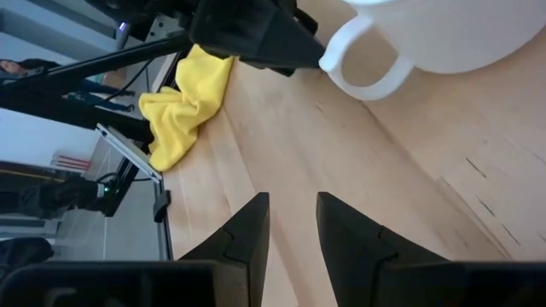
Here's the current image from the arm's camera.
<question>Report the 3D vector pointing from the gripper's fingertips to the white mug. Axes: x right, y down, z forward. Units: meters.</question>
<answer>(0.076, -0.076, 0.023)</answer>
